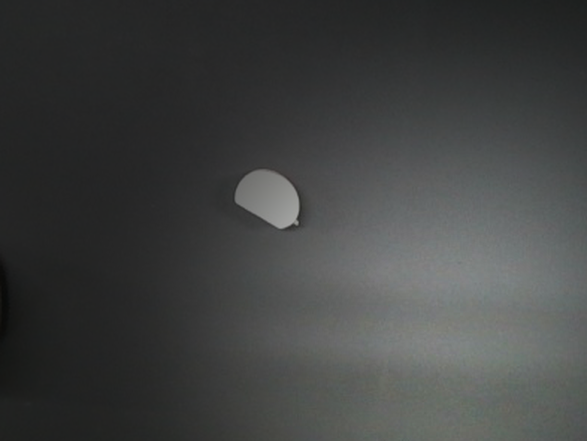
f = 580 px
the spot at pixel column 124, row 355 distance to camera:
59 centimeters
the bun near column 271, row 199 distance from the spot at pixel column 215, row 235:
8 centimeters
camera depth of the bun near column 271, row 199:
54 centimeters
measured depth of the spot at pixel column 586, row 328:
59 centimeters
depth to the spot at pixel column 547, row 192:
58 centimeters
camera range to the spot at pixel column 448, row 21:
55 centimeters
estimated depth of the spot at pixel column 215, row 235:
58 centimeters
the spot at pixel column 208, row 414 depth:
60 centimeters
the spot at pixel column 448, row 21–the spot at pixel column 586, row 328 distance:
33 centimeters
